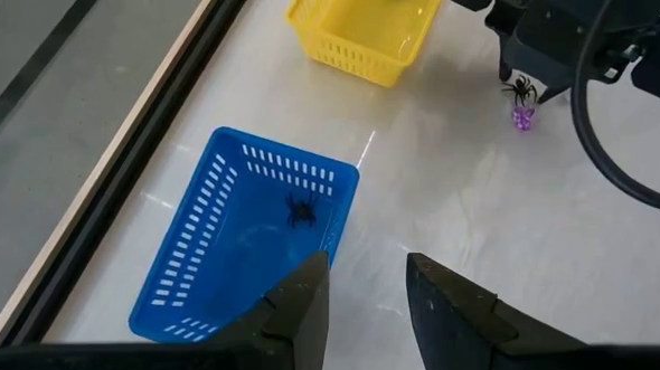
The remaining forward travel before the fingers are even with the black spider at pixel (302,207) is nineteen centimetres.
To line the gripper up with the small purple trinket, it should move sixteen centimetres to the right and two centimetres up.
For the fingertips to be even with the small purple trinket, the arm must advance twenty-five centimetres.
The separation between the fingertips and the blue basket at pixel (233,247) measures twenty-one centimetres.
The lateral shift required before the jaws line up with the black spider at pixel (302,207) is four centimetres to the left.
